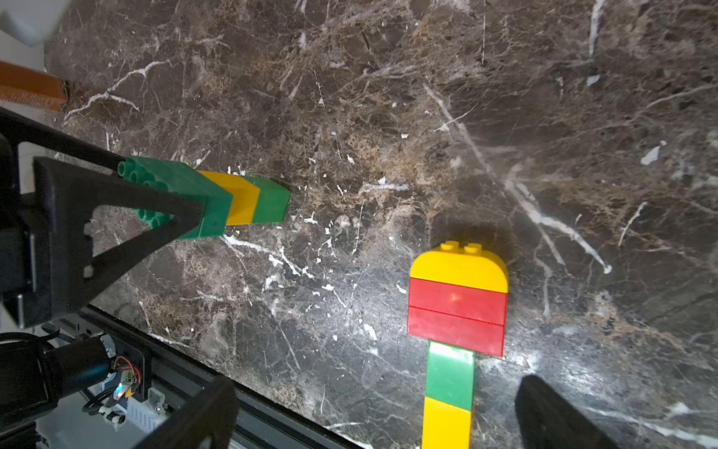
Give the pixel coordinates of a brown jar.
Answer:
(21, 84)

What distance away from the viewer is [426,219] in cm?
23.0

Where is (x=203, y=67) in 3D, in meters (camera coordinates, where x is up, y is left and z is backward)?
(0.169, 0.178, -0.350)

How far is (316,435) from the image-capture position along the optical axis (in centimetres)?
29.1

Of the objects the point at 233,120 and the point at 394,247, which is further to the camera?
the point at 233,120

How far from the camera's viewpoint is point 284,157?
0.298 metres

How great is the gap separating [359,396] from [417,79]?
0.259 m

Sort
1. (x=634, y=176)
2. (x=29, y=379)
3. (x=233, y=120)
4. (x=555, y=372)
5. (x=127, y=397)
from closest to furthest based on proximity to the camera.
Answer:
(x=634, y=176) → (x=555, y=372) → (x=233, y=120) → (x=29, y=379) → (x=127, y=397)

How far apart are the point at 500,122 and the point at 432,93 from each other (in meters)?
0.055

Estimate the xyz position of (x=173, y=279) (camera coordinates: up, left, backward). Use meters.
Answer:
(-0.066, 0.238, -0.396)

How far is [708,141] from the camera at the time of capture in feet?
0.496

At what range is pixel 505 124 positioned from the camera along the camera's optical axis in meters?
0.200

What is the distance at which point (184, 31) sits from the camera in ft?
1.194

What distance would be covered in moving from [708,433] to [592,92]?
7.78 inches

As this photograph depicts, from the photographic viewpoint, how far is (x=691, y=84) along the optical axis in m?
0.153

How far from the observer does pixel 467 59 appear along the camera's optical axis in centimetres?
21.1

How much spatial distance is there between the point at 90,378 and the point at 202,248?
261 mm

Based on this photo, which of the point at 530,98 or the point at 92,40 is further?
the point at 92,40
